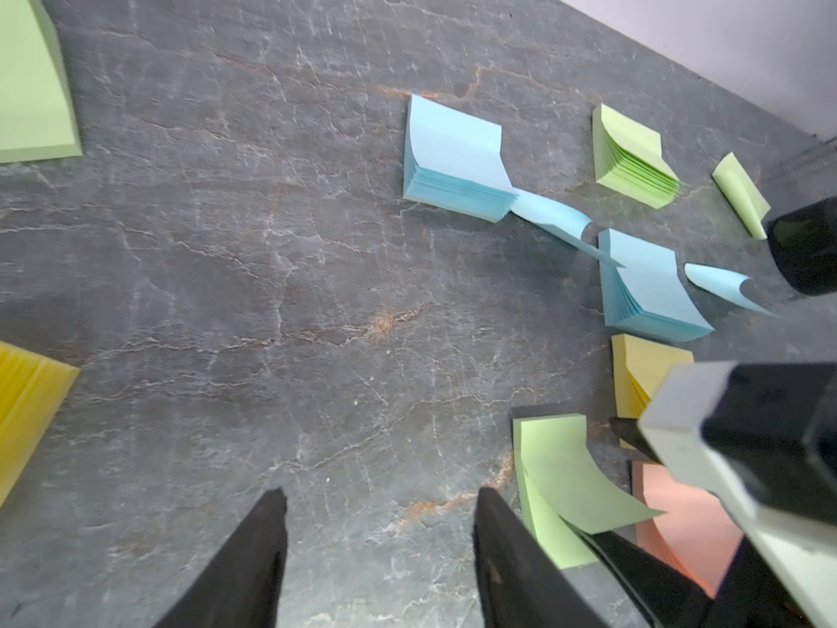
Operator: Give the distance from the end effector fingertips to the curled light-blue page at (724,283). Report lengths in inches.
Robot: 16.2 in.
